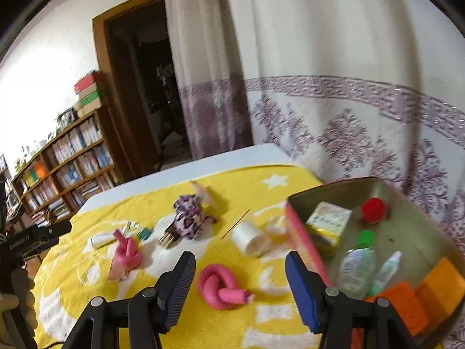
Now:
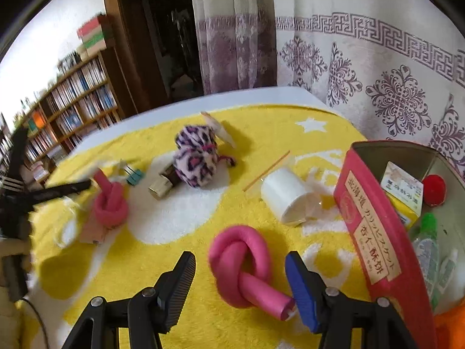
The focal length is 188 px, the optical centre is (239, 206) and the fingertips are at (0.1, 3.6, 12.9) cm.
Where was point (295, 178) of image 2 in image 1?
[250, 226]
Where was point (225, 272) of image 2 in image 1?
[208, 292]
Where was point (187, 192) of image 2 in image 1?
[185, 243]
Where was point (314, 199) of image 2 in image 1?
[264, 238]
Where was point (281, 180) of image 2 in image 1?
[243, 228]
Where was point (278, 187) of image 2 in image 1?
[241, 233]
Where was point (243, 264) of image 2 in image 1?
[218, 286]
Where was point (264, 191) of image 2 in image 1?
[234, 237]
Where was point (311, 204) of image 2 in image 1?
[262, 242]
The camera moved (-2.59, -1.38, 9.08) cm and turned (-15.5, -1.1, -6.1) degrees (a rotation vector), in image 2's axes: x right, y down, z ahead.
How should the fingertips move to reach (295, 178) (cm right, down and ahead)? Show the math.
Same point in image 1: (250, 226)
Lens distortion: small
With the camera's turn undone = (250, 226) rotated by (15.5, 1.1, 6.1) degrees = (254, 176)
Shift in x = 254 - 295 = -41 px
Pixels from centre = 254 - 239 = 15 px
Depth = (focal length · move right - pixels from centre · move ahead) / shift = (188 · (-2.59) - 15 · 9.08) / (-41) = (-486.92 - 136.2) / (-41) = -623.12 / (-41) = 15.2 cm
Right of the camera ≈ 4.7 cm
Down from the camera ≈ -2.4 cm
Offset = (right, down, depth) - fingertips = (4.7, -2.4, 15.2) - (0.1, 3.6, 12.9) = (4.6, -6.0, 2.3) cm
Would closing now pinch that exact spot? no
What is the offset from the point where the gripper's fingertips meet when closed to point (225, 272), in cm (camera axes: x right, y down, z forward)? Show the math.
Same point in image 1: (208, 292)
Lens distortion: too large to triangulate
Estimated depth ≈ 12.0 cm
Right of the camera ≈ -0.9 cm
Down from the camera ≈ 4.4 cm
Offset = (right, down, depth) - fingertips = (-0.9, 4.4, 12.0) - (0.1, 3.6, 12.9) = (-1.0, 0.8, -0.9) cm
Would closing now pinch that exact spot? yes
